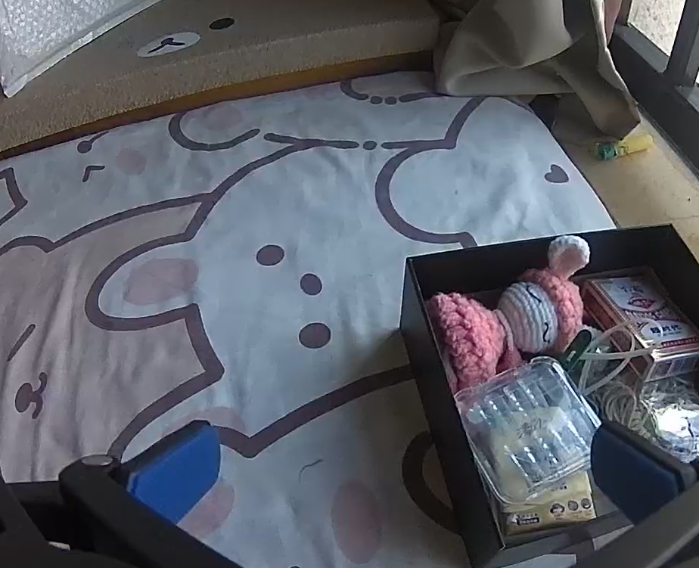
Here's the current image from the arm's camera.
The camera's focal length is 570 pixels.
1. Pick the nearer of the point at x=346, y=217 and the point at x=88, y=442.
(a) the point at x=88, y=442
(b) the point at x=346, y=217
a
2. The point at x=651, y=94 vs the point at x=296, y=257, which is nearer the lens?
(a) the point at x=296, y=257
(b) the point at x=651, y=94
a
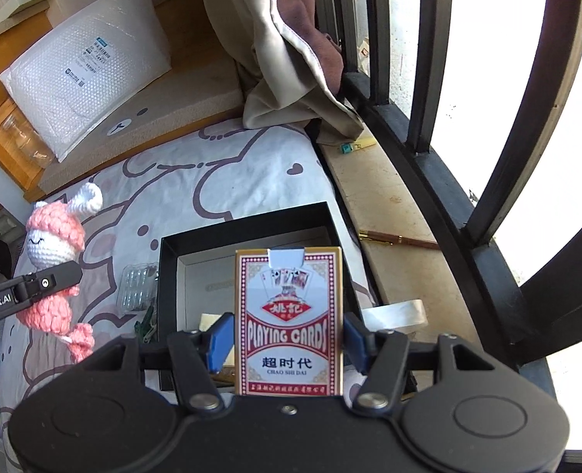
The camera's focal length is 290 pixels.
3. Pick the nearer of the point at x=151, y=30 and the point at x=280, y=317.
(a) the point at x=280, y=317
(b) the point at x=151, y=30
a
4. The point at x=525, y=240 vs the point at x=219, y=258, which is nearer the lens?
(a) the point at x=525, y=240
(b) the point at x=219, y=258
a
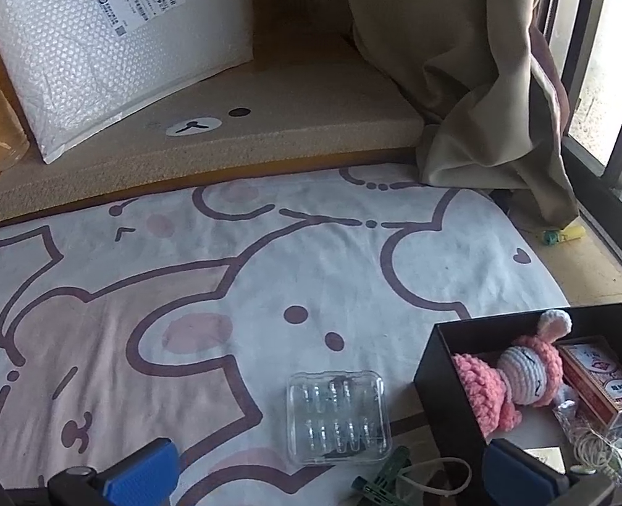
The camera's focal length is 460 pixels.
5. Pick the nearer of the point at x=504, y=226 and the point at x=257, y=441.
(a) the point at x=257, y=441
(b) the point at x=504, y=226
a
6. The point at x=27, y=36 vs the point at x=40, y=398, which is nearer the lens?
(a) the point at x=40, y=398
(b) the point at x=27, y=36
a
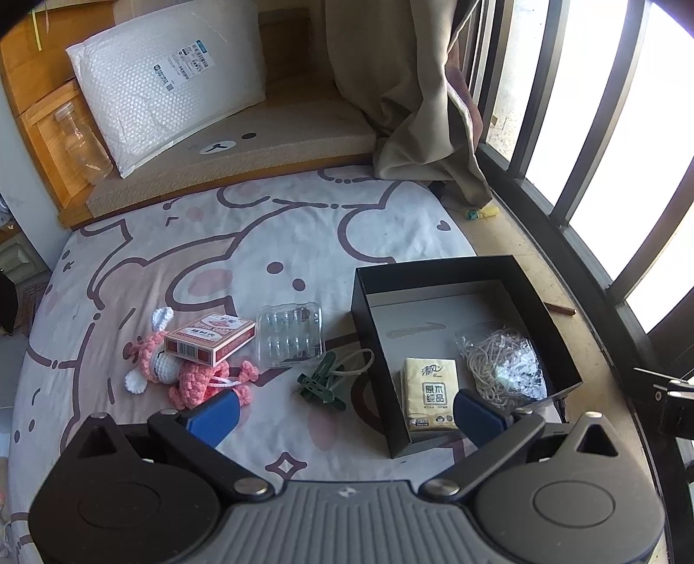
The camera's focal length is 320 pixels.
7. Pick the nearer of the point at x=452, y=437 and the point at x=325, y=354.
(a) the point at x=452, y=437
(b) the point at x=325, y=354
a
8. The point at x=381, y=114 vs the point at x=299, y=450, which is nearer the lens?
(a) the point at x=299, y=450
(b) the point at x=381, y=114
a
